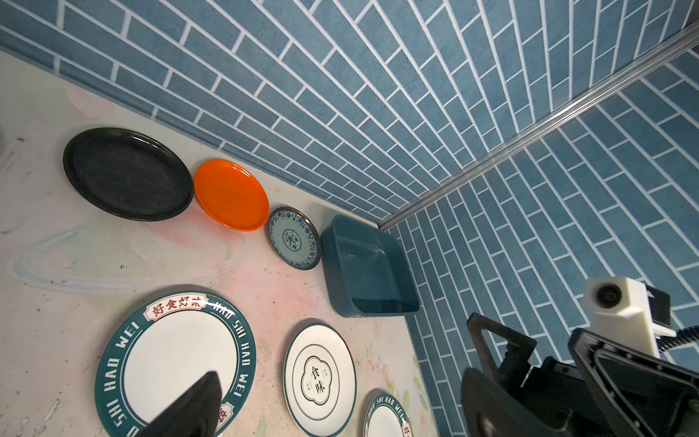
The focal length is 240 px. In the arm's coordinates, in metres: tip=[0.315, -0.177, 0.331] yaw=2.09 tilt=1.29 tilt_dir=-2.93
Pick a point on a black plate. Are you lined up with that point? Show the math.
Black plate: at (125, 172)
Going straight down, the gripper lands at: (119, 432)
Offset right in the image ≈ -0.132 m (measured parallel to the ground, though from here the point appears right of the landing spot)
Offset up in the image ≈ 0.290 m
Image right, in the arm's axes = (cos(yaw), sin(yaw)) = (cos(2.09), sin(2.09)) = (-0.496, 0.868)
Image up, in the arm's axes = (-sin(yaw), cos(yaw)) = (-0.868, -0.496)
Move = offset right × image right + offset up × image up = -0.132 × (-0.496, 0.868) + 0.290 × (-0.868, -0.496) = (-0.186, -0.258) m
New position = tip + move = (0.315, -0.177) + (-0.186, -0.258) = (0.129, -0.435) m
Length of the move = √((-0.186)² + (-0.258)²) = 0.318 m
Lined up (within 0.02 m)? 0.318 ≥ 0.02, so no
